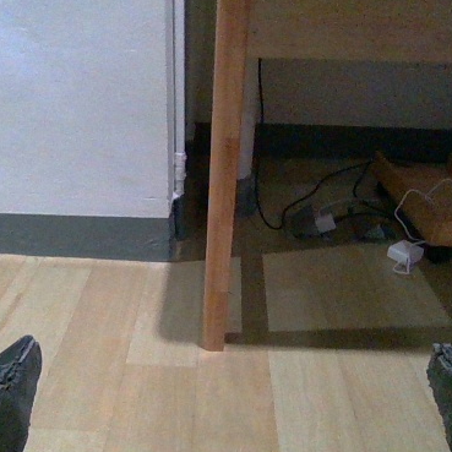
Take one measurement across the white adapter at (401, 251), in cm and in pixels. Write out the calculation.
True span ≈ 6.6 cm
Endpoints: (391, 246), (418, 261)
Span in pixels = √((418 − 391)² + (261 − 246)²) = 31 px
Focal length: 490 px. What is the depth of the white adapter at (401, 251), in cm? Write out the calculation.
Depth = focal length × true span / span in pixels = 490 × 6.6 / 31 = 104.3 cm
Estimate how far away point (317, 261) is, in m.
1.11
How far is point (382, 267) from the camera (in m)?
1.10
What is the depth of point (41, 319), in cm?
92.5
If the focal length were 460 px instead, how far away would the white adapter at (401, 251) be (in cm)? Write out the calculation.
Depth = focal length × true span / span in pixels = 460 × 6.6 / 31 = 97.9 cm
